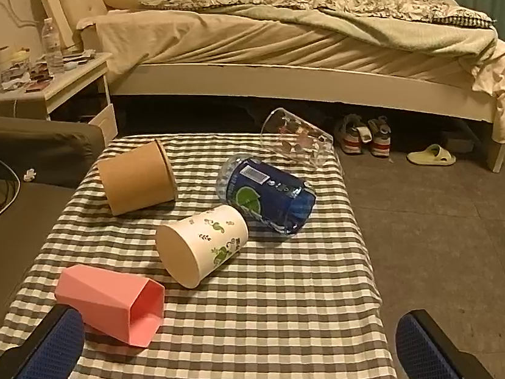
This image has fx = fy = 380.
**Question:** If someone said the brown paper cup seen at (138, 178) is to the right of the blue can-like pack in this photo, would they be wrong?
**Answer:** yes

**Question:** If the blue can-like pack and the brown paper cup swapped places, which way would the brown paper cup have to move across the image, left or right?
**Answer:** right

